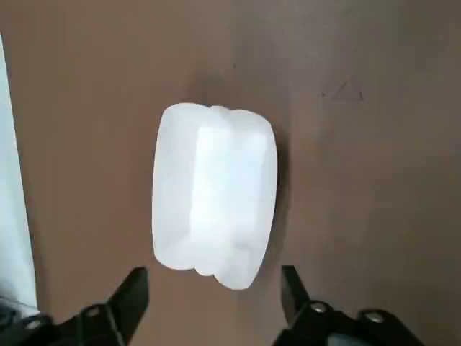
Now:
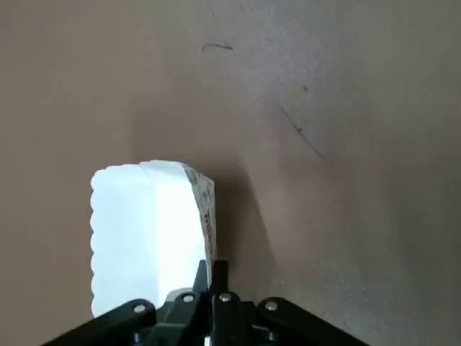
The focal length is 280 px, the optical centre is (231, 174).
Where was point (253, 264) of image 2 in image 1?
[303, 32]
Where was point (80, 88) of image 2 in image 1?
out of view
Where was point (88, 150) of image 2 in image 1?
out of view
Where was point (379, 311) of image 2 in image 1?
[399, 77]
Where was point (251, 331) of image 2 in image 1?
on the gripper
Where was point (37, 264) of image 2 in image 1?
[90, 38]
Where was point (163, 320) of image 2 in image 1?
on the gripper
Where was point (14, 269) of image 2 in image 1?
[65, 44]
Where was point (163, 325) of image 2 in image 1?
on the gripper
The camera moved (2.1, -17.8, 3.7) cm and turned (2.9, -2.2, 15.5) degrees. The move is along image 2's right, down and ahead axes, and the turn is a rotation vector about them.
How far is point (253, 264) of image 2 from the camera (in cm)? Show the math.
Match in image 1: (303, 32)
Lens distortion: small
Corrected for the turn = (303, 32) rotated by (-2.9, 2.2, -15.5) degrees = (274, 33)
Parallax in y = 33 − 264 = -231 px
Pixels from centre = 33 − 174 = -141 px
Depth = (focal length × move down − pixels from centre × move ahead) ÷ parallax = (280 × (-17.8) − (-141) × 3.7) ÷ (-231) = (-4984 − (-521.7)) ÷ (-231) = -4462.3 ÷ (-231) = 19.3 cm
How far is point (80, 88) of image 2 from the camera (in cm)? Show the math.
Match in image 1: out of view, so can't triangulate
Depth ≈ 21.4 cm
